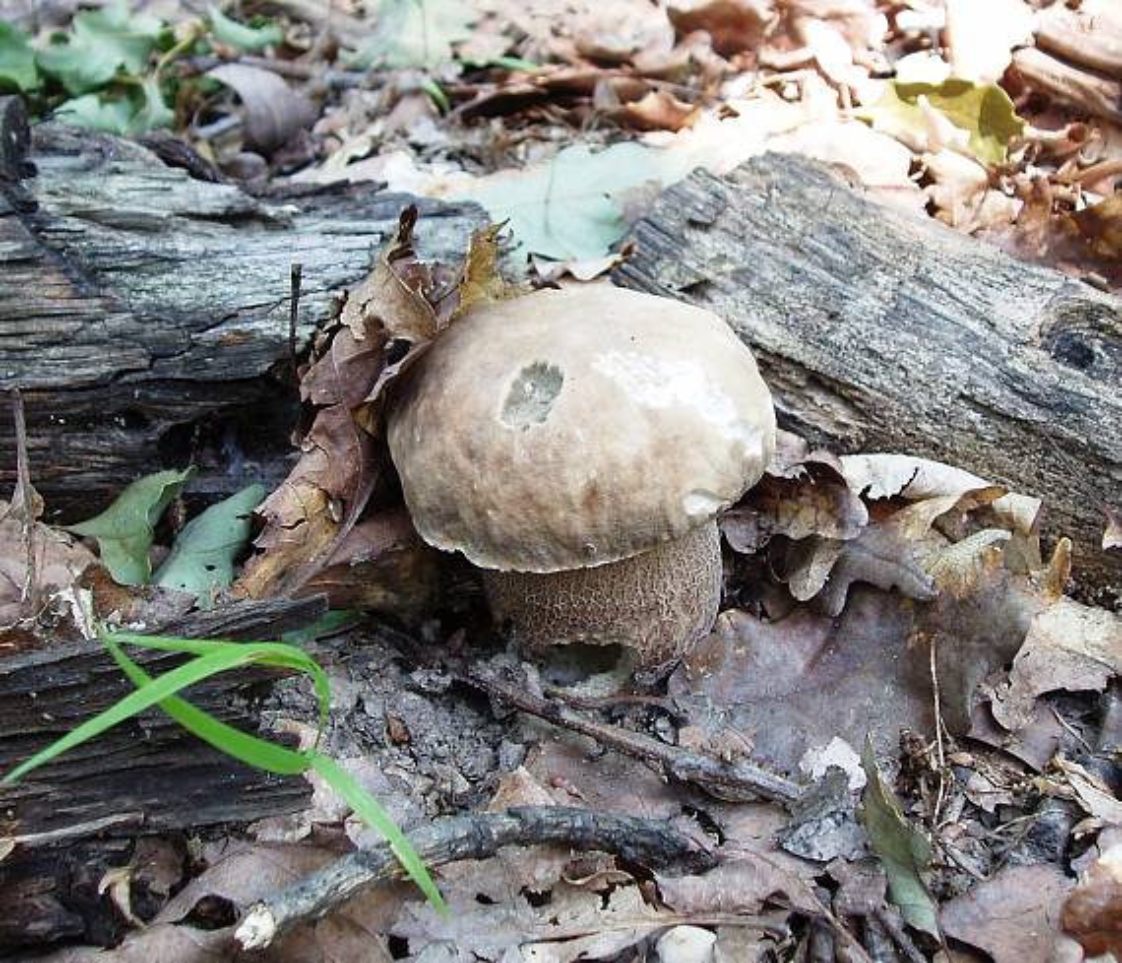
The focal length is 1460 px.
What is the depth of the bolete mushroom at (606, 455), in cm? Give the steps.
Opposite edges: (387, 443), (776, 443)
Physical span ≈ 9.1 cm
Apparent span = 776 - 387 = 389 px
Distance = focal length · physical span / apparent span = 1460 · 9.1 / 389 = 34.2 cm
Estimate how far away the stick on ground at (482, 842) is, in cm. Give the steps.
Opposite edges: (233, 933), (712, 845)
Physical span ≈ 10.7 cm
Apparent span = √((712 - 233)² + (933 - 845)²) = 487 px
Distance = focal length · physical span / apparent span = 1460 · 10.7 / 487 = 32.1 cm
